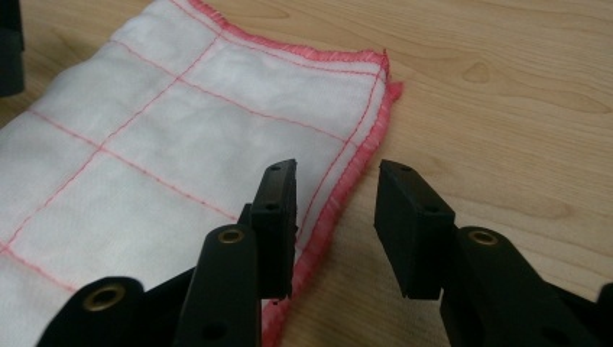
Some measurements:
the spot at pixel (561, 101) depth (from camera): 6 in
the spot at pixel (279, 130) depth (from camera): 5 in
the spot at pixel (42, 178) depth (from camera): 5 in
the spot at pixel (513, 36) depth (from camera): 6 in
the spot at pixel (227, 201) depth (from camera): 5 in
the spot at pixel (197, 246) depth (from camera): 4 in
